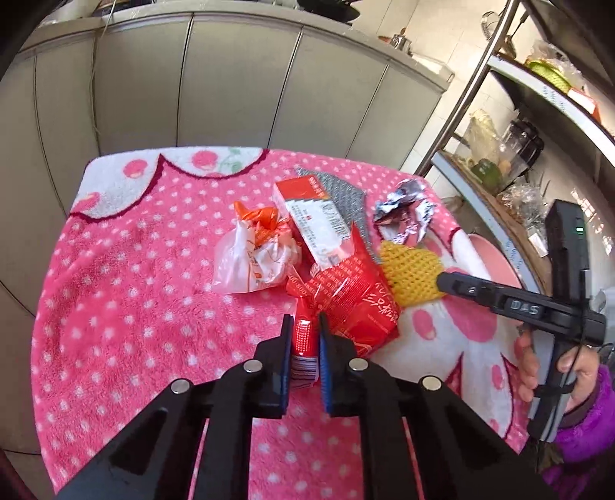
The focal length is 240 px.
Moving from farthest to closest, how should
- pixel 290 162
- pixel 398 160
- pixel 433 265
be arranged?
pixel 398 160
pixel 290 162
pixel 433 265

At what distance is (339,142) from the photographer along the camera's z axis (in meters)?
1.023

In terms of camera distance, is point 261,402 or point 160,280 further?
point 160,280

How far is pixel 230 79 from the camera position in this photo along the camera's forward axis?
2.114 ft

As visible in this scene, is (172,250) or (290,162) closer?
(172,250)

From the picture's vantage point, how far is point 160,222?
174 mm

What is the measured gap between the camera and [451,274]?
0.193 meters

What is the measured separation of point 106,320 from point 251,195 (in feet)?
0.569

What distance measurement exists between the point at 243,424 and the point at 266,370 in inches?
1.07

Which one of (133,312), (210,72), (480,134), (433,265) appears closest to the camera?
(133,312)

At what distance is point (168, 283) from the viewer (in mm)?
148

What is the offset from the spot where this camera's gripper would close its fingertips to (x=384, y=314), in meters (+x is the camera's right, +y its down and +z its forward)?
(0.049, -0.002, 0.007)

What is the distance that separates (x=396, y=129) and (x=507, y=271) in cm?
91.1

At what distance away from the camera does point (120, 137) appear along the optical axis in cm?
64.3

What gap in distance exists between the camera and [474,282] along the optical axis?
0.550 ft

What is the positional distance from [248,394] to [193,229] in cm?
15.6

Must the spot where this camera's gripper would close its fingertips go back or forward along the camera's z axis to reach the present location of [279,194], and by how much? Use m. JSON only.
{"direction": "forward", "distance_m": 0.062}

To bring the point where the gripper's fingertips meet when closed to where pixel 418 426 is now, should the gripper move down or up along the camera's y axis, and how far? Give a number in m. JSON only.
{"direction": "down", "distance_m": 0.018}

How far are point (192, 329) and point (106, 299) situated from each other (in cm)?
7.0

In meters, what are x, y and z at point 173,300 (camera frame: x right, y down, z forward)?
(-0.090, 0.026, 0.142)

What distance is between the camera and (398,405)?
0.057 metres

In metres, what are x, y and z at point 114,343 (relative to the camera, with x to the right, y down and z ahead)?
(-0.122, 0.052, 0.108)

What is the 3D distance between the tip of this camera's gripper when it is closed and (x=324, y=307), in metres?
0.016

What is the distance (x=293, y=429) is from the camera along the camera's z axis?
0.381ft

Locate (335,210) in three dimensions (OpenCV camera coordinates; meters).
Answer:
(0.025, -0.043, 0.195)

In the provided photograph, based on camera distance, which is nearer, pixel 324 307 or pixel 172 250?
pixel 324 307

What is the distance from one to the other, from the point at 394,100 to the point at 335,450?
1214 mm
